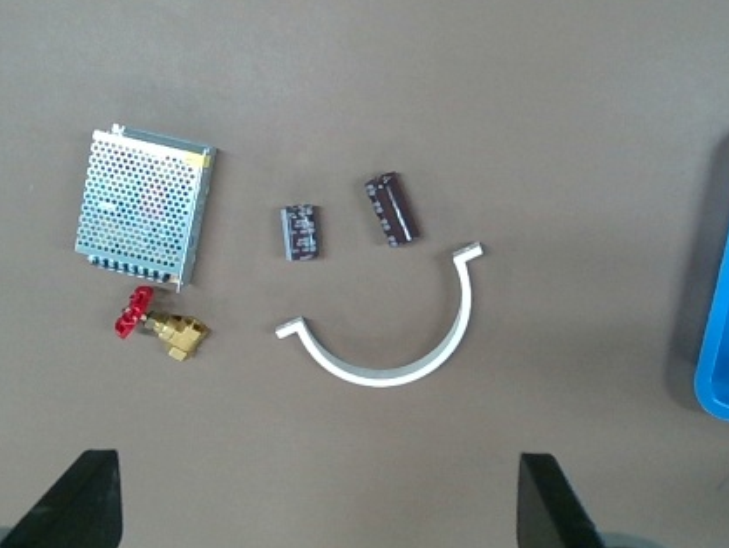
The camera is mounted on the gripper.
If the perforated metal power supply at (149, 178) were moved slightly rightward in the frame, would it get farther from the white curved bracket at (346, 370) in the image?
[1] no [2] yes
[1] no

If I tell someone standing where the camera is to look right of the perforated metal power supply at (149, 178) to find the white curved bracket at (346, 370), is that correct advice?
[1] yes [2] no
[1] yes

If each object's y is its pixel distance from the top edge of the image, which is farther from zero, the white curved bracket at (346, 370) or the perforated metal power supply at (149, 178)?
[1] the perforated metal power supply [2] the white curved bracket
[2] the white curved bracket

